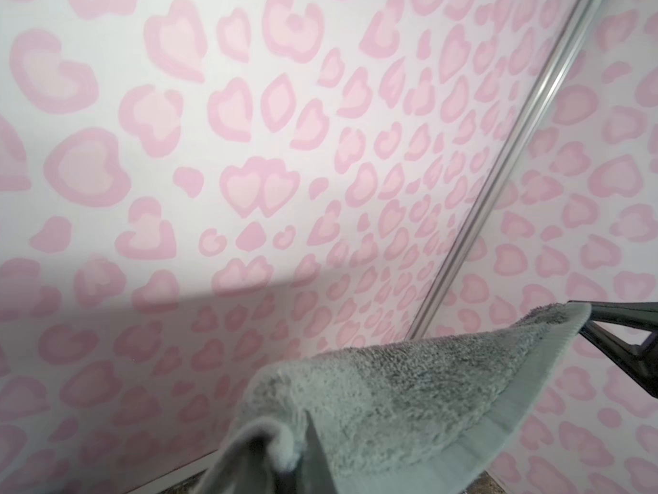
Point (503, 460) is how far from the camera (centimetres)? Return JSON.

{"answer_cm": 85.4}

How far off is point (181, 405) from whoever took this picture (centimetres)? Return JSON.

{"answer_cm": 49.3}

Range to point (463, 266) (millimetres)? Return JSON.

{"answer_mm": 881}

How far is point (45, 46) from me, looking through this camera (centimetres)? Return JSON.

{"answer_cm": 21.7}

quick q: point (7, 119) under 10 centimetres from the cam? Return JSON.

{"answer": false}

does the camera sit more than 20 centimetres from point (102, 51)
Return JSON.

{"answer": true}

